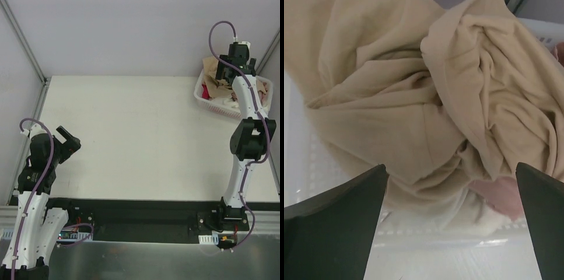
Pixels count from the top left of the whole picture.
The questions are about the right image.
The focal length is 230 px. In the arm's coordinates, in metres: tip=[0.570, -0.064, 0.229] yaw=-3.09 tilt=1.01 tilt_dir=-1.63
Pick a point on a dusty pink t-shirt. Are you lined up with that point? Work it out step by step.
Dusty pink t-shirt: pixel (504, 195)
Going straight down, the gripper lands at: (443, 168)
Gap right in the image ≈ 0.066 m
Gap up in the image ≈ -0.029 m
Image right, in the arm's axes = (cos(yaw), sin(yaw)) = (cos(-3.09), sin(-3.09)) = (-0.999, -0.052)
Image up, in the arm's axes = (-sin(yaw), cos(yaw)) = (0.052, -0.999)
Move = gap right × image right + gap up × image up = 0.066 × (-0.999, -0.052) + (-0.029) × (0.052, -0.999) = (-0.067, 0.026) m
New position = tip + move = (0.570, -0.064) + (-0.067, 0.026) = (0.503, -0.038) m
Distance to move = √((-0.067)² + 0.026²) = 0.072 m
Lined up (within 0.02 m)? 0.072 ≥ 0.02, so no
